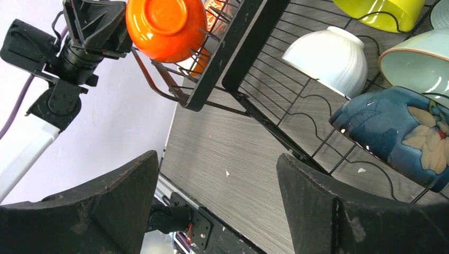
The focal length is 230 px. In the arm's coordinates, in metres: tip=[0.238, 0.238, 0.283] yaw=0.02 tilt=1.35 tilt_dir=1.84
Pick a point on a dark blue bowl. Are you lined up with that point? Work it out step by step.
Dark blue bowl: at (392, 120)
Where the gripper would land, going straight down: (364, 187)
Error right in the picture ≈ 0.072 m
Error up in the picture ≈ 0.044 m
Picture right, in the arm's axes = (cos(yaw), sin(yaw)) = (cos(0.02), sin(0.02)) = (1.000, 0.020)
Picture up, in the arm's axes = (-sin(yaw), cos(yaw)) = (-0.020, 1.000)
Move = error right × picture right + error up × picture up = 0.072 × (1.000, 0.020) + 0.044 × (-0.020, 1.000) = (0.071, 0.045) m
Target = tip + move = (0.238, 0.238) + (0.071, 0.045) = (0.309, 0.283) m
Length of the move = √(0.071² + 0.045²) = 0.084 m
Lined up (within 0.02 m)? 0.084 ≥ 0.02, so no
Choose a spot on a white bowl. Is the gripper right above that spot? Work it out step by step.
White bowl: at (324, 54)
Where the gripper would land, going straight down: (364, 187)
Error right in the picture ≈ 0.026 m, ignoring height (the point only appears left of the landing spot because of the viewpoint)
Error up in the picture ≈ 0.147 m
Picture right, in the arm's axes = (cos(yaw), sin(yaw)) = (cos(0.02), sin(0.02)) = (1.000, 0.020)
Picture up, in the arm's axes = (-sin(yaw), cos(yaw)) = (-0.020, 1.000)
Move = error right × picture right + error up × picture up = 0.026 × (1.000, 0.020) + 0.147 × (-0.020, 1.000) = (0.023, 0.148) m
Target = tip + move = (0.238, 0.238) + (0.023, 0.148) = (0.261, 0.386) m
Length of the move = √(0.023² + 0.148²) = 0.150 m
Lined up (within 0.02 m)? 0.150 ≥ 0.02, so no
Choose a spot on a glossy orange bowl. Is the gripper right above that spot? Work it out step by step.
Glossy orange bowl: at (165, 22)
Where the gripper would land, going straight down: (364, 187)
Error right in the picture ≈ -0.095 m
Error up in the picture ≈ 0.189 m
Picture right, in the arm's axes = (cos(yaw), sin(yaw)) = (cos(0.02), sin(0.02)) = (1.000, 0.020)
Picture up, in the arm's axes = (-sin(yaw), cos(yaw)) = (-0.020, 1.000)
Move = error right × picture right + error up × picture up = -0.095 × (1.000, 0.020) + 0.189 × (-0.020, 1.000) = (-0.099, 0.187) m
Target = tip + move = (0.238, 0.238) + (-0.099, 0.187) = (0.139, 0.425) m
Length of the move = √((-0.099)² + 0.187²) = 0.212 m
Lined up (within 0.02 m)? 0.212 ≥ 0.02, so no
